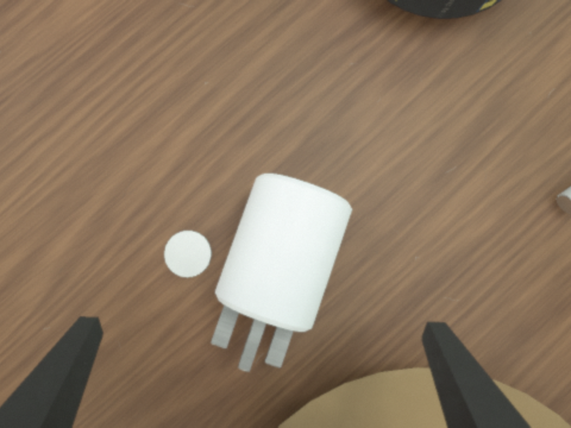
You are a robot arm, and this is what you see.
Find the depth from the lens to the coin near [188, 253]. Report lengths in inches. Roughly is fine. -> Depth: 7 in.
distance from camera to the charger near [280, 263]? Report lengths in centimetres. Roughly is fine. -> The depth is 14 cm.
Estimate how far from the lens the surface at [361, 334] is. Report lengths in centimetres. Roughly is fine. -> Around 18 cm.
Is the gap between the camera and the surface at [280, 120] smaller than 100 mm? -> no
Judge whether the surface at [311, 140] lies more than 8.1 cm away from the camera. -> yes
